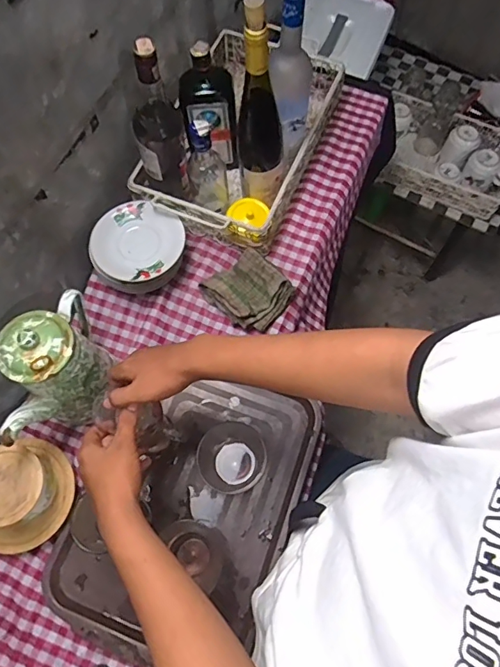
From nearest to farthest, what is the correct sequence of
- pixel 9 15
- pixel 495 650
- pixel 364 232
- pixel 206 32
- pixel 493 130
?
pixel 495 650
pixel 9 15
pixel 206 32
pixel 493 130
pixel 364 232

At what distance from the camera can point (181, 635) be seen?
15.29 inches

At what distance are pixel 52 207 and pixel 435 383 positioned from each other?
0.594m

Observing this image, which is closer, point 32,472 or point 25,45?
point 25,45

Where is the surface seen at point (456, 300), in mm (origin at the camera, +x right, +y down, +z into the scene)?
(758, -121, 1731)

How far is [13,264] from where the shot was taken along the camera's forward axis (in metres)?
0.655

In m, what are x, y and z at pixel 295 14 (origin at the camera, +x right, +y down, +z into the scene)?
(0.059, -0.418, 0.620)

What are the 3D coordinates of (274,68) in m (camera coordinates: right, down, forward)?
(0.036, -0.386, 0.688)

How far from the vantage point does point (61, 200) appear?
70.4cm

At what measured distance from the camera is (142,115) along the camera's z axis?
69.5 centimetres

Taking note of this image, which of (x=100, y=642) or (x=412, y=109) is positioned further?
(x=412, y=109)

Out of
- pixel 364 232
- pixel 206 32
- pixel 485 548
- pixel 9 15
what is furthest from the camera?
pixel 364 232

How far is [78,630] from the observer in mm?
635

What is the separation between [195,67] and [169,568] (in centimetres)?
69.3

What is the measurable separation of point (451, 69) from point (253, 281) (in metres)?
1.217

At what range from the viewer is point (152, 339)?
796 mm

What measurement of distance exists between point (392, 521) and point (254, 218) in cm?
58.5

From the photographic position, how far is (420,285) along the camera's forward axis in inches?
67.21

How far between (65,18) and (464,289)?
5.148ft

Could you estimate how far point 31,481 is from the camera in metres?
0.630

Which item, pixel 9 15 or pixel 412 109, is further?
pixel 412 109

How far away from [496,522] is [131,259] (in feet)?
2.144

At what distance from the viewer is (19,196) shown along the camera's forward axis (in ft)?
2.050
